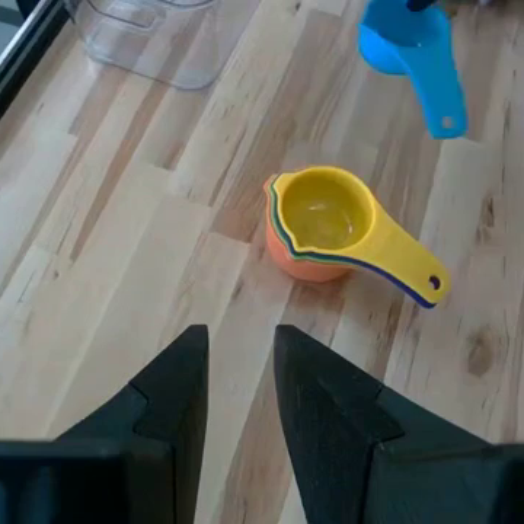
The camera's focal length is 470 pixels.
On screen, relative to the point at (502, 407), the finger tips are higher.
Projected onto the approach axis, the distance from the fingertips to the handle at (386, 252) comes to 22.0 centimeters.
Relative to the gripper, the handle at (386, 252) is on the right.
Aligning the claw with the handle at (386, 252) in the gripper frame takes 11.8 centimeters right and 4.9 centimeters down.
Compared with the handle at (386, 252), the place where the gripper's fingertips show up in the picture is lower.
